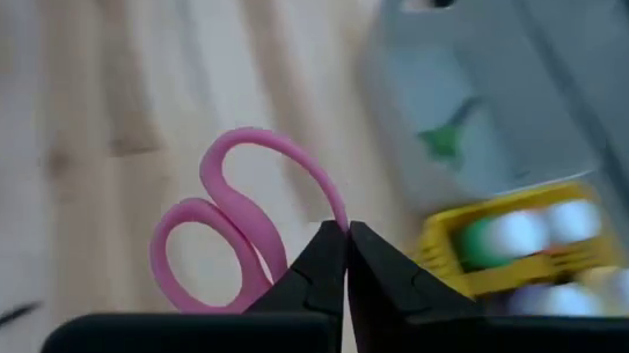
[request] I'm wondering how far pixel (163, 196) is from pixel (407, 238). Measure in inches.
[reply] I'd say 7.9 in.
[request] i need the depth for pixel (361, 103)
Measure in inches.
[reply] The camera is 14.2 in from pixel (361, 103).
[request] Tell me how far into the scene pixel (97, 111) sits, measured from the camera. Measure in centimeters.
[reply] That's 29.5 cm.
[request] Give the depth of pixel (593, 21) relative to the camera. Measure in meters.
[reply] Its depth is about 2.009 m.
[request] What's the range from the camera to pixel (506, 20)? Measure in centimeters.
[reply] The camera is 35.1 cm from pixel (506, 20).
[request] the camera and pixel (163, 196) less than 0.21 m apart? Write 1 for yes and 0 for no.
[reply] 0
